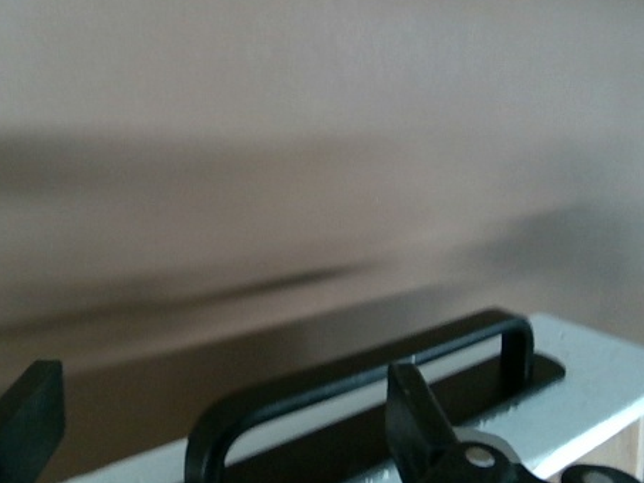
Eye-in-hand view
**Question:** What's the approach distance from the fingertips to the handle at (249, 408)? In millimeters, please. Leave out the unit.
**Answer:** 22

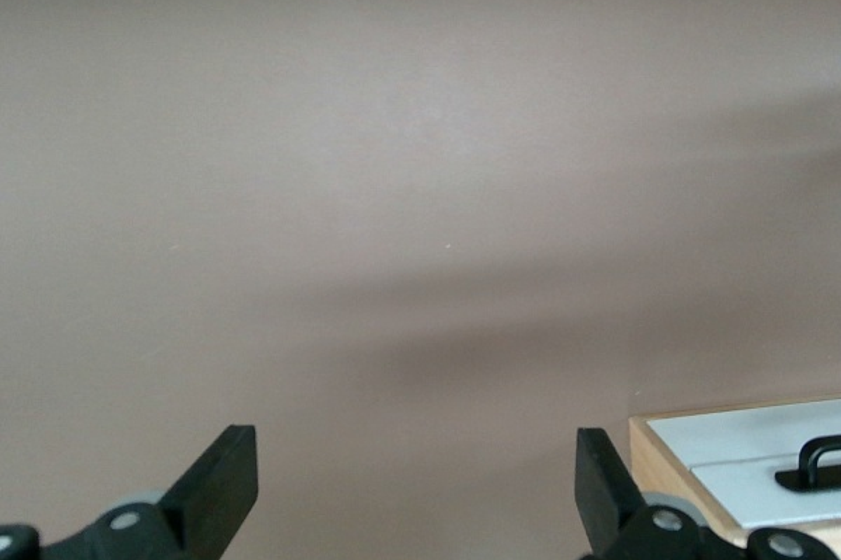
**Question:** What's the approach distance from the fingertips to the handle? In millimeters, please. Leave out the unit.
**Answer:** 254

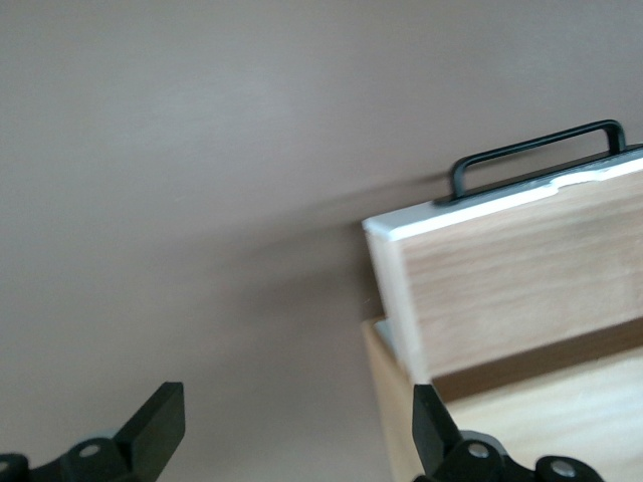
**Question:** What's the approach distance from the fingertips to the handle? In millimeters, please. Leave out the unit.
**Answer:** 216

